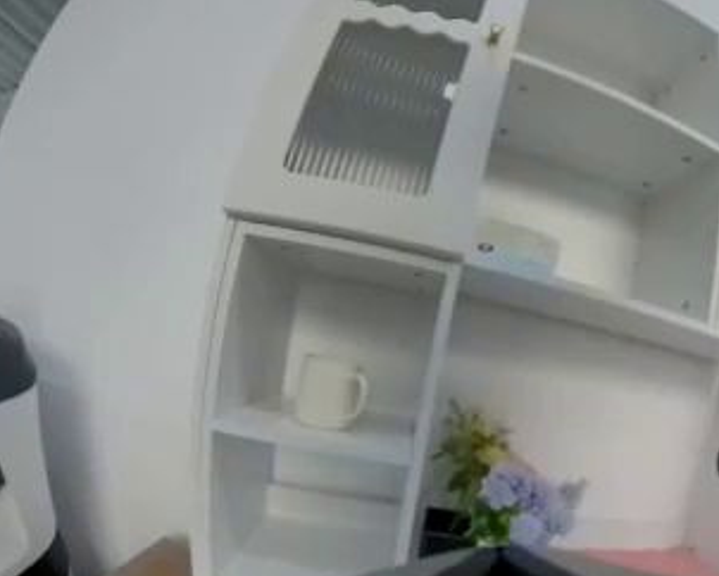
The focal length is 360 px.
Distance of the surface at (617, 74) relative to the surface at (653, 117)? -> 34.5 centimeters
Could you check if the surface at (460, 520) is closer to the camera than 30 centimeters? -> no
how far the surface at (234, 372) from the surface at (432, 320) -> 36.0 centimeters
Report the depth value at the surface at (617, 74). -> 67.1 centimeters
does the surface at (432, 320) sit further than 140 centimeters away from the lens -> no
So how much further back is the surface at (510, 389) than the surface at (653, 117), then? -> 19.8 centimeters
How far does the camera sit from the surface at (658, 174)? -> 55.3 centimeters
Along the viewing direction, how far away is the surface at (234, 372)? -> 51.4 centimeters
